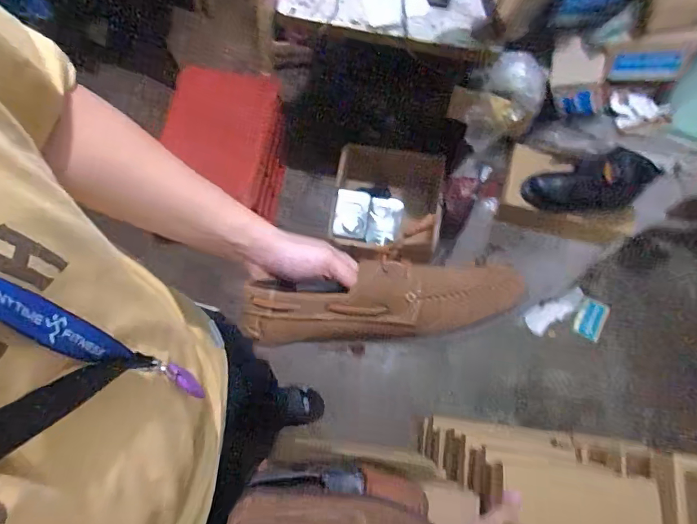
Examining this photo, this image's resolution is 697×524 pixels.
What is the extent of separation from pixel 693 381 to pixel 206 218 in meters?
1.469

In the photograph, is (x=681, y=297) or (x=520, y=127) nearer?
(x=520, y=127)

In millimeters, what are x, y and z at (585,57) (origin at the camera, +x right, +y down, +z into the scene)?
(510, -439, 949)

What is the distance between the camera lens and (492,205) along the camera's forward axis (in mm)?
1220

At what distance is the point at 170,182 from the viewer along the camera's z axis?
1.409ft

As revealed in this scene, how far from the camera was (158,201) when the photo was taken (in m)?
0.424

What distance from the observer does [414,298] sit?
0.384m

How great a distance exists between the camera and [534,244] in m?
1.237

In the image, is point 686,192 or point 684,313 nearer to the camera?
point 686,192

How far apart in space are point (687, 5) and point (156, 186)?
103.3 cm

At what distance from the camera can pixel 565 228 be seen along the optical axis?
45.43 inches

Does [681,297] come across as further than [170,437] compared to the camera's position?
Yes

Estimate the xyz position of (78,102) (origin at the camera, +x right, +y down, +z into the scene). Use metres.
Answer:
(-0.237, -0.140, 0.387)

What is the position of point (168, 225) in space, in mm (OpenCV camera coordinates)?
(-176, -36, 433)

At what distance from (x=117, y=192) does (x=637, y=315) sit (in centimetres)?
157.1

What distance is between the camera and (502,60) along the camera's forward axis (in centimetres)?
100.1

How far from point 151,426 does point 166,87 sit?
60.35 inches

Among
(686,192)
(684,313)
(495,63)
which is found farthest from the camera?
(684,313)

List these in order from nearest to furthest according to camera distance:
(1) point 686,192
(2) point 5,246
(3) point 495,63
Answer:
(2) point 5,246
(3) point 495,63
(1) point 686,192

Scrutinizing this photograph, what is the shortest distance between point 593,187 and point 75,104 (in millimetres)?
1032

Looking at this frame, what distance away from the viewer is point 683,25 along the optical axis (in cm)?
88.5

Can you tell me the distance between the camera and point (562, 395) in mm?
1402

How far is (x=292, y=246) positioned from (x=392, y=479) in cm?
42.9
